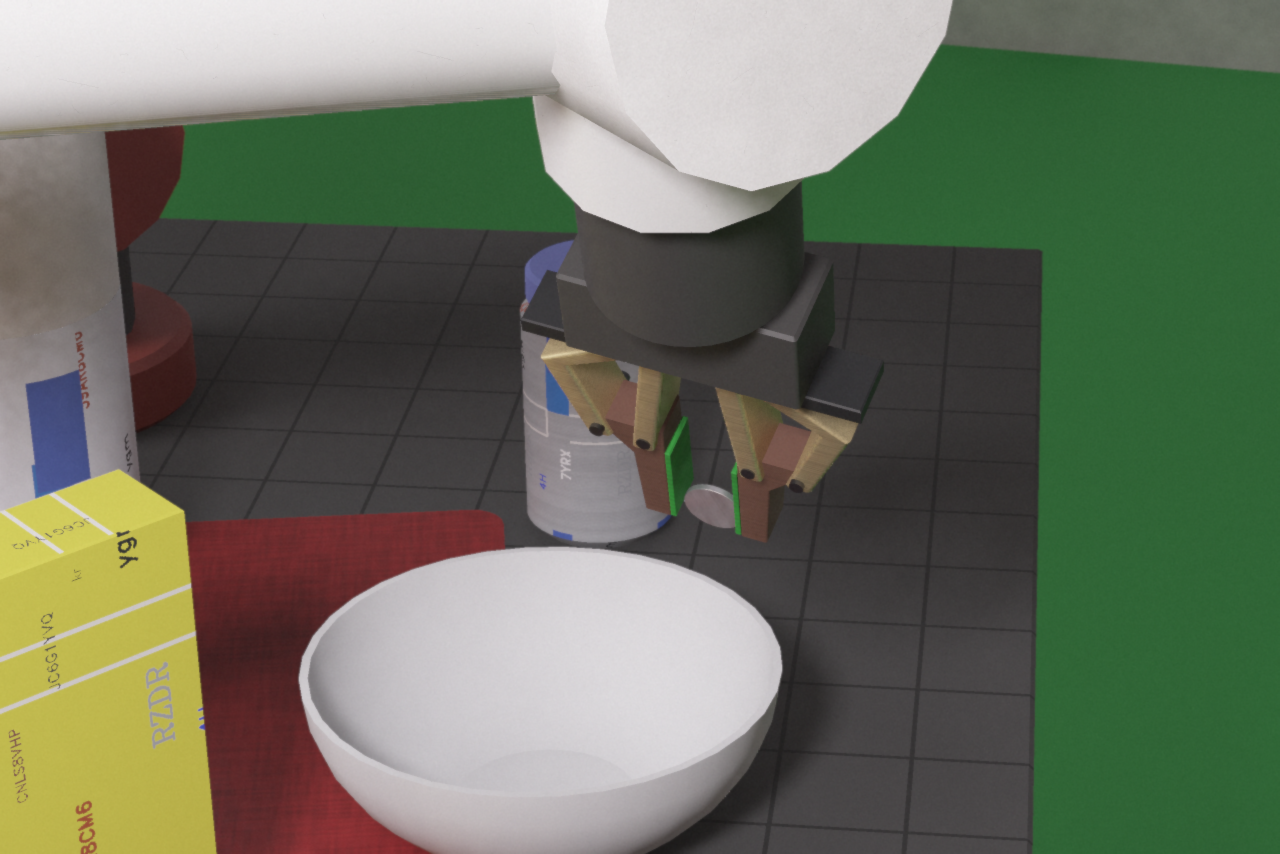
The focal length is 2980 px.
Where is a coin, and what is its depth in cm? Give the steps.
Pixel: (711, 505)
Edge pixels: (685, 496), (733, 512)
Size in the image = √((733 − 685)² + (512 − 496)²) = 51 px
Real size ≈ 1.5 cm
Distance = focal length × real size / size in the image = 2980 × 1.5 / 51 = 87.6 cm
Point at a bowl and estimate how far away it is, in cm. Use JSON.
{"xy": [541, 700], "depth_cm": 111.2}
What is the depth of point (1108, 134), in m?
4.221
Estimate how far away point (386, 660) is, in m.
1.094
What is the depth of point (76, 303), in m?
1.076
